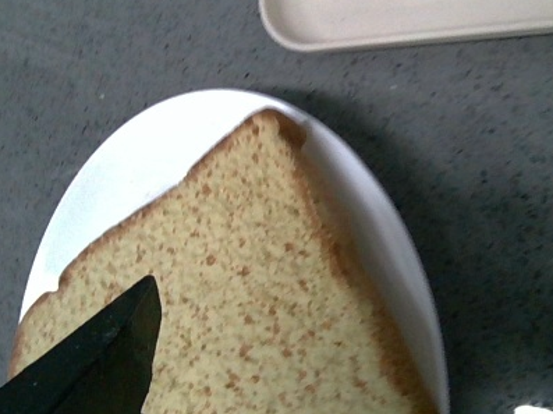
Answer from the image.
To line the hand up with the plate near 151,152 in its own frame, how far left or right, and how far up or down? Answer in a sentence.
Move the gripper 0.091 metres left and 0.053 metres down.
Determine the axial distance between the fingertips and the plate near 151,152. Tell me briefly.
Something like 0.147 metres.
